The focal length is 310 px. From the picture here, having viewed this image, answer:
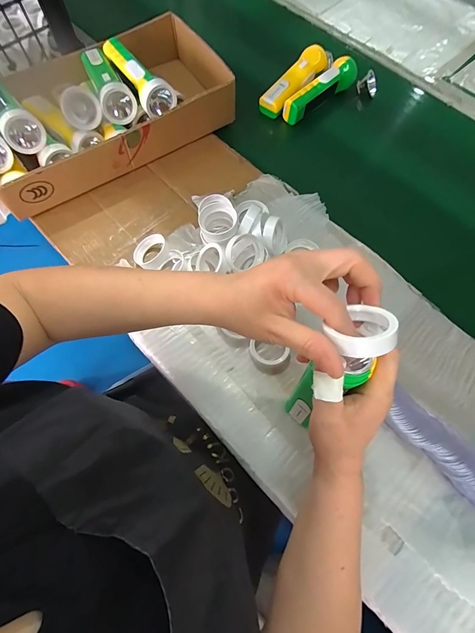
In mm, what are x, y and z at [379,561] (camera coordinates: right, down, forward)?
(154, 266, 338)

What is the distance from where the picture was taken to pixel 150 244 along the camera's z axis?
0.468m

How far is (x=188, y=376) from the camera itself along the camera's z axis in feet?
1.344

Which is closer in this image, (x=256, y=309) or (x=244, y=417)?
(x=256, y=309)

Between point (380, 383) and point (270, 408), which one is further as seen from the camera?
point (270, 408)

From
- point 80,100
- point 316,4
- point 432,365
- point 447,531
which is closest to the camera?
point 447,531

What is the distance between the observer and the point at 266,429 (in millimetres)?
384

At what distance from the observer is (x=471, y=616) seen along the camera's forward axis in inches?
12.75

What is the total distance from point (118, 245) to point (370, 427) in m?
0.421

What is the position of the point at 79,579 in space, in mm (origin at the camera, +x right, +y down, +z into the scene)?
(-84, 139, 165)

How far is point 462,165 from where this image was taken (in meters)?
0.660

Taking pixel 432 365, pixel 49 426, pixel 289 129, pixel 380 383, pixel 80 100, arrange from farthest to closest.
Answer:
pixel 289 129
pixel 80 100
pixel 432 365
pixel 380 383
pixel 49 426

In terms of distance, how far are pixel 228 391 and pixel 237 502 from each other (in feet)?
0.505

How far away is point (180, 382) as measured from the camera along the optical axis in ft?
1.343

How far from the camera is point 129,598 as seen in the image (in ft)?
0.563

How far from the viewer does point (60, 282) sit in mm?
293

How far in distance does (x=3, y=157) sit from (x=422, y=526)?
2.368 ft

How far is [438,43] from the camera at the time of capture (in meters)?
0.664

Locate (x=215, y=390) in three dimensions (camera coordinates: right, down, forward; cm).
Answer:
(-2.9, 9.5, 40.1)

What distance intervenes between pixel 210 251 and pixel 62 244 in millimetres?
243

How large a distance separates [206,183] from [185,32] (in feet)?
1.051

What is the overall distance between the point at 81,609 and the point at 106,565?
2.1 centimetres

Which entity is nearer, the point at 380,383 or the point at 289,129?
the point at 380,383
